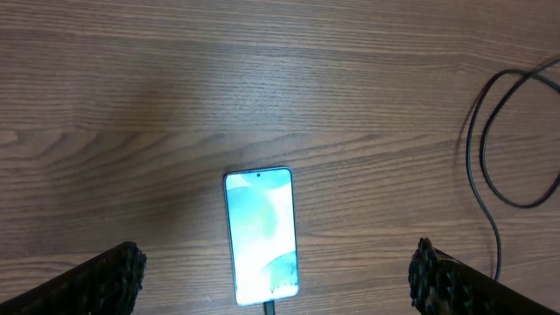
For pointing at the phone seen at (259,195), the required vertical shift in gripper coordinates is down.
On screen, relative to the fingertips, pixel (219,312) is lower.
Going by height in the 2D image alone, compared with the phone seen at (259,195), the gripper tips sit lower.
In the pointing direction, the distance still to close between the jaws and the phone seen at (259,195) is 190 millimetres.
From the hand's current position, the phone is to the left.
